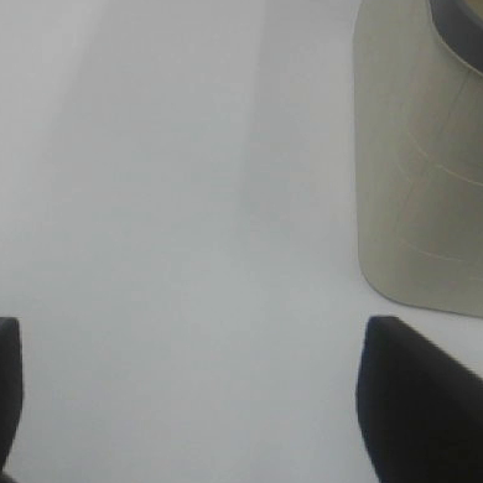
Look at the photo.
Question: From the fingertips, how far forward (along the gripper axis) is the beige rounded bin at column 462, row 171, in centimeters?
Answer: 18.3 centimeters.

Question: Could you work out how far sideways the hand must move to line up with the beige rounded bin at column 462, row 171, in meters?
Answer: 0.135 meters right.

